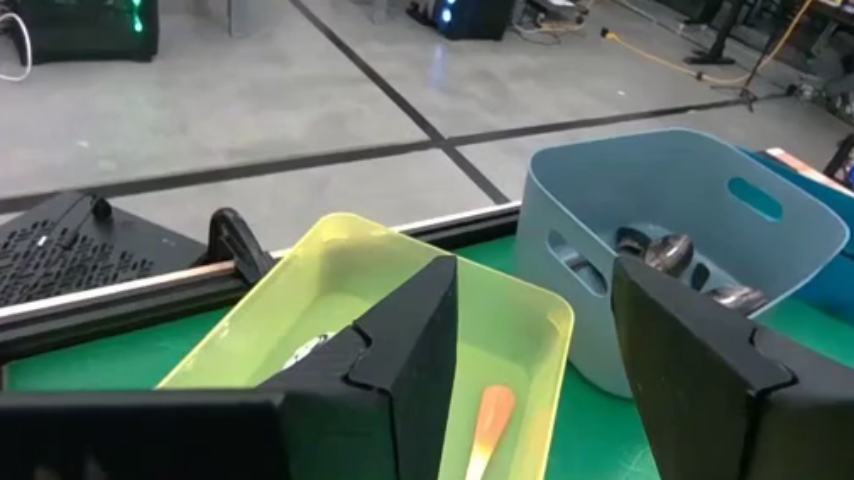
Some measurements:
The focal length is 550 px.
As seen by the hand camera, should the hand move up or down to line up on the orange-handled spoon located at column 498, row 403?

down

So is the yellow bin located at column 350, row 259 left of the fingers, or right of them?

left

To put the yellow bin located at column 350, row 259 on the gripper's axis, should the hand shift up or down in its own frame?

down

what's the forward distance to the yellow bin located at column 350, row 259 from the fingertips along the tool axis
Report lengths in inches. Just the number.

10.2

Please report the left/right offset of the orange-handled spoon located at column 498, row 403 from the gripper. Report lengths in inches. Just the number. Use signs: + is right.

-0.1

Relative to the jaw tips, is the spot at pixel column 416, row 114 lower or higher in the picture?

higher

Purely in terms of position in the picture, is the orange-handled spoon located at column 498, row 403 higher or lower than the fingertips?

lower

